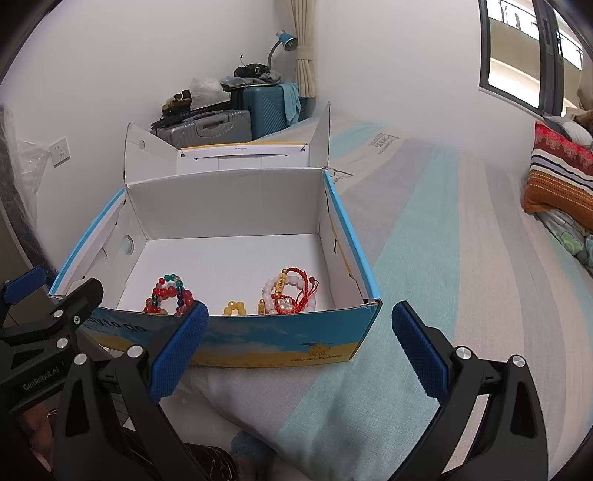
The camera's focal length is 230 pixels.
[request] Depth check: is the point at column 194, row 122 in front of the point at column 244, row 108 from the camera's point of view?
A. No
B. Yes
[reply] B
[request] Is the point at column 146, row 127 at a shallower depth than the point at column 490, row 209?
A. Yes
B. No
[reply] B
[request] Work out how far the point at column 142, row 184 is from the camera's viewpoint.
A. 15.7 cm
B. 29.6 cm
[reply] B
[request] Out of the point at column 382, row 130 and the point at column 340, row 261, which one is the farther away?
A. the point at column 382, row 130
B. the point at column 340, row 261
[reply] A
